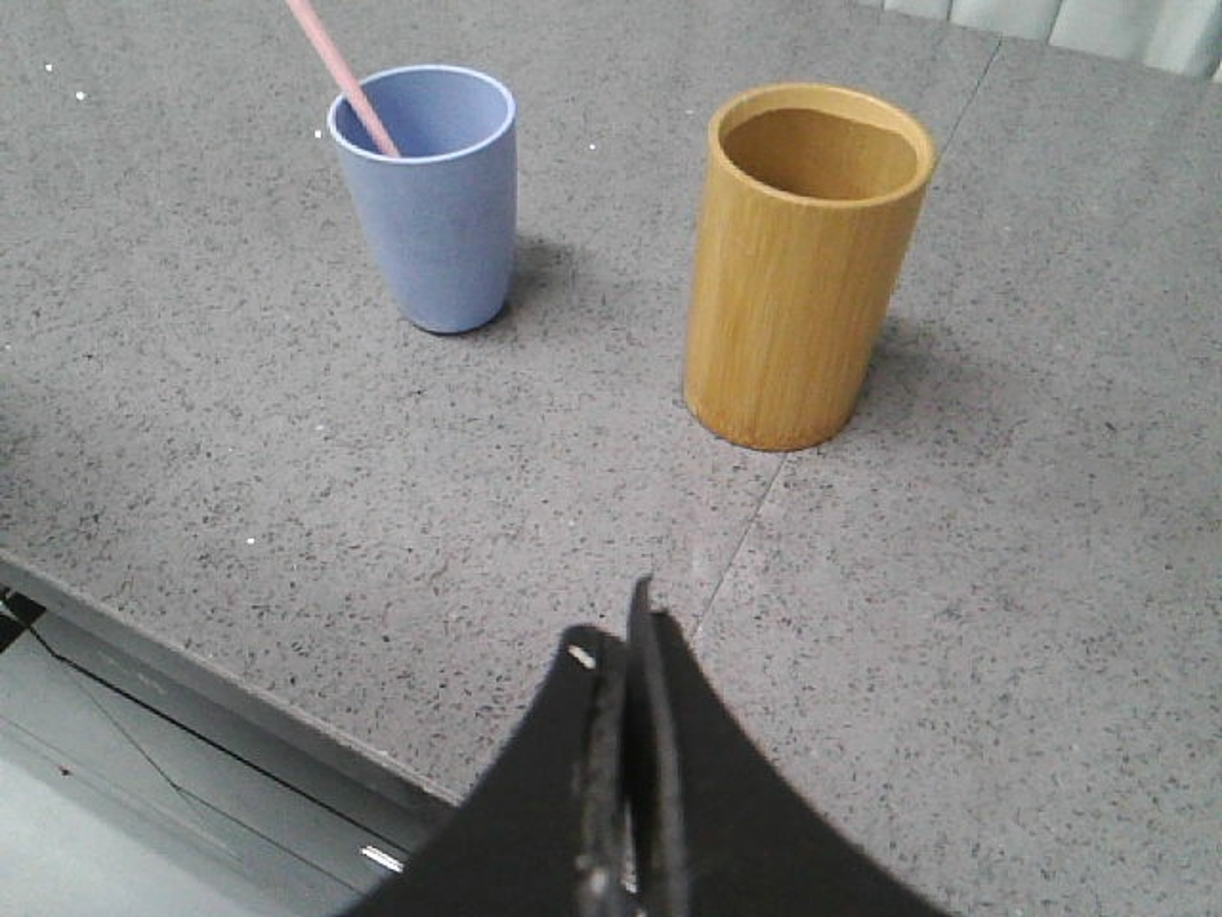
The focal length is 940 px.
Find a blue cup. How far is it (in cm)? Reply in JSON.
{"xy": [443, 191], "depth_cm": 39.0}
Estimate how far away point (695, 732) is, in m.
0.09
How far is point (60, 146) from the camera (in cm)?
57.3
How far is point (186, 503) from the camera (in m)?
0.40
